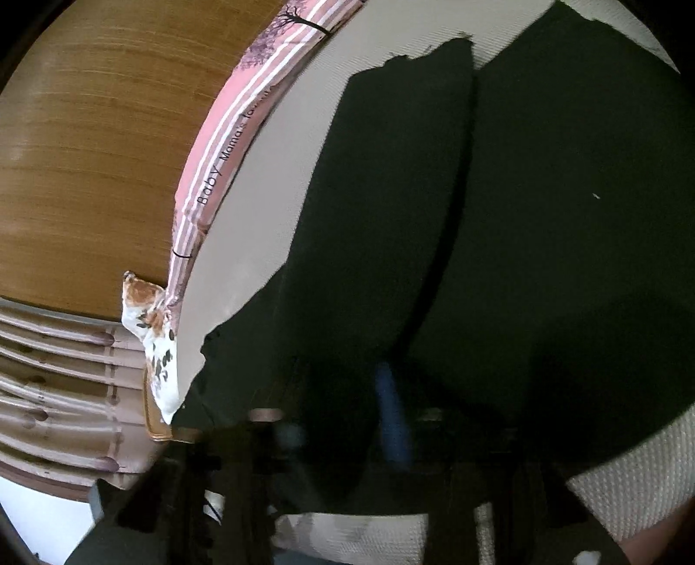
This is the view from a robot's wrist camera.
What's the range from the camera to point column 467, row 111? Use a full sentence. The camera sees point column 467, row 111 at a depth of 10.7cm.
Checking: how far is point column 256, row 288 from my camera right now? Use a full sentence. Relative to the camera, point column 256, row 288 sits at a depth of 27.6cm.
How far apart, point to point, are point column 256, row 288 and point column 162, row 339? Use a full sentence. In the real scene, point column 256, row 288 and point column 162, row 339 are separated by 94.7cm, point to point.
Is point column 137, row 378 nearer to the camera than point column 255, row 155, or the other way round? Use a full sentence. Out of point column 255, row 155 and point column 137, row 378, closest to the camera is point column 255, row 155.
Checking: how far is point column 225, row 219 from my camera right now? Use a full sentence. Point column 225, row 219 has a depth from the camera of 44.6cm.
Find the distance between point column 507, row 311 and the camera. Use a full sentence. From where the picture was taken, point column 507, row 311 is about 9.3cm away.
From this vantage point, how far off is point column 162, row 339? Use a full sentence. The distance between the lens and point column 162, row 339 is 91.6cm.
